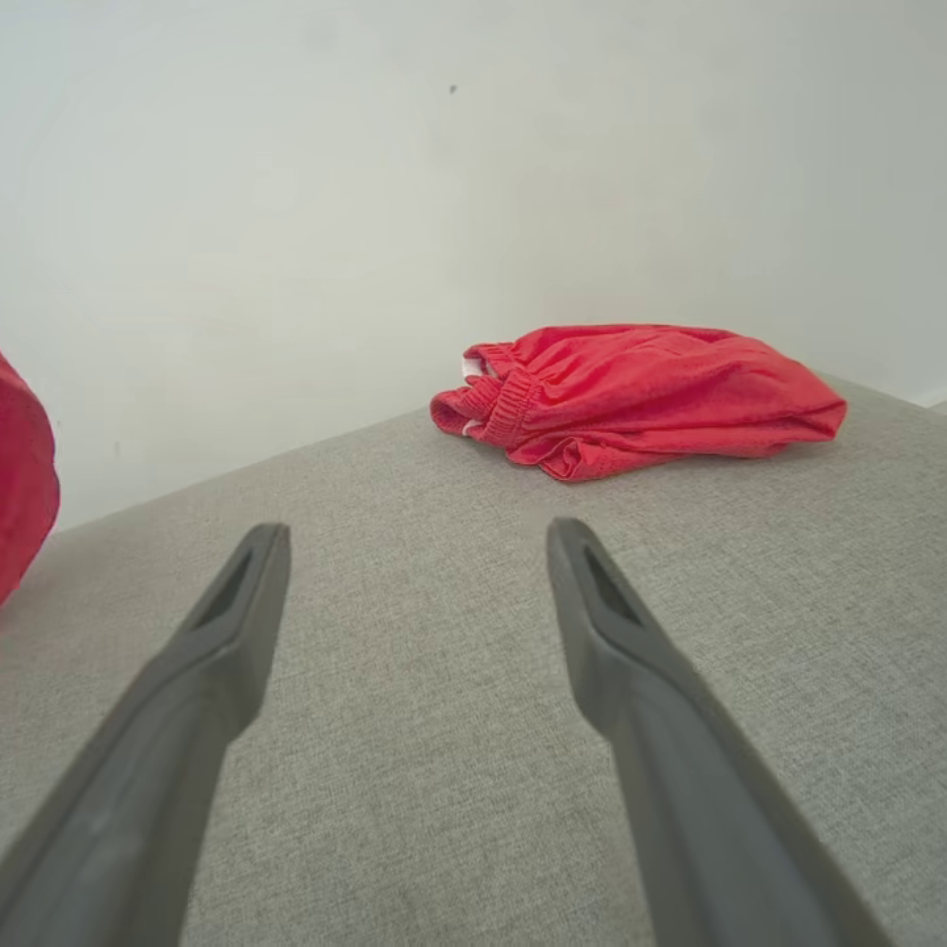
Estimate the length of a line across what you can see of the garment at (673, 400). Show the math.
Physical size ≈ 22.3 cm
Edges: (430, 407), (838, 396)
Size in pixels = sqrt((838 - 430)^2 + (407 - 396)^2) = 408 px
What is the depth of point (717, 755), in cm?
6.7
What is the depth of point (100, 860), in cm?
5.6
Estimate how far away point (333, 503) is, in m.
0.363
